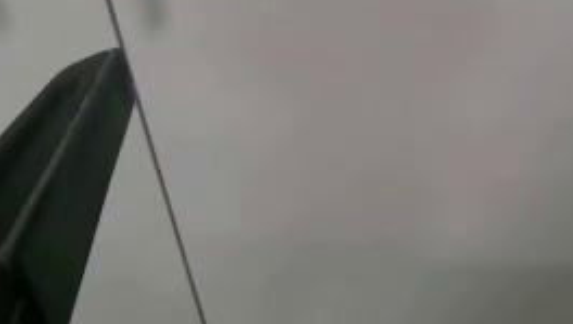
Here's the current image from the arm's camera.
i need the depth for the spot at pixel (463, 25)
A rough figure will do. 33 centimetres.
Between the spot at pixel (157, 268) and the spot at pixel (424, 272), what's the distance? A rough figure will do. 19 centimetres.
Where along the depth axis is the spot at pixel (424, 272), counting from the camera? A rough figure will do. 50 centimetres.
